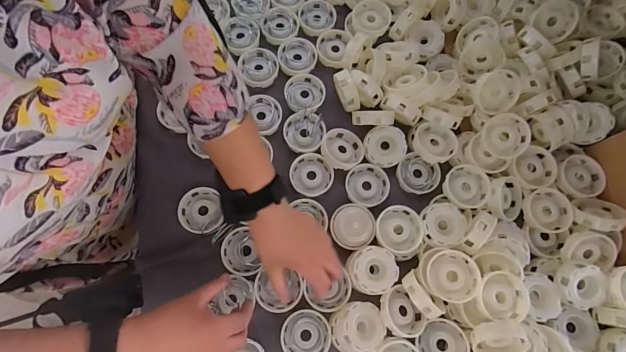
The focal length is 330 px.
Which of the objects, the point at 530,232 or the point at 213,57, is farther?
the point at 530,232

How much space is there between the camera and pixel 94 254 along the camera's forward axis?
18.43 inches

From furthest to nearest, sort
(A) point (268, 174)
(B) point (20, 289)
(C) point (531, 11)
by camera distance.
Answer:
(C) point (531, 11) > (B) point (20, 289) > (A) point (268, 174)

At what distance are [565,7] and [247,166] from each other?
23.04 inches

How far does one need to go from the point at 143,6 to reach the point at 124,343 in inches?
11.95

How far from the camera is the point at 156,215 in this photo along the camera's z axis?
0.498 metres

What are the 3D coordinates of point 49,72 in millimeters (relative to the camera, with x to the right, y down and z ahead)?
(-161, -63, 203)

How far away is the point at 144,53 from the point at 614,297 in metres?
0.629

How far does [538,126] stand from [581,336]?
0.311 m

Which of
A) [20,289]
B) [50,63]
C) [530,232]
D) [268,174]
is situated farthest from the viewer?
[530,232]

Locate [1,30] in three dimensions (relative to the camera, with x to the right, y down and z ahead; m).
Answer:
(-0.160, -0.075, 0.171)

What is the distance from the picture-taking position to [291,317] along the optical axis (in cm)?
46.1

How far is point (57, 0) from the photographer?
0.179 metres

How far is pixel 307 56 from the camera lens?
586 mm

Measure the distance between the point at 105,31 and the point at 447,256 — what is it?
17.76 inches

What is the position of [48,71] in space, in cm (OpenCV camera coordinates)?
(-16.1, -6.4, 20.3)

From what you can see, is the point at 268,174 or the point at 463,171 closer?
the point at 268,174

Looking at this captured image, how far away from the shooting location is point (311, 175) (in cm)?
51.8

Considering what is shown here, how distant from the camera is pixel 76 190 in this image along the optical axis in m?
0.262

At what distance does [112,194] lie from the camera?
1.371ft

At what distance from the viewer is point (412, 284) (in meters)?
0.439

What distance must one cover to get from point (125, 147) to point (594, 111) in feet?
2.258

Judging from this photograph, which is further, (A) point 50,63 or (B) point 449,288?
(B) point 449,288
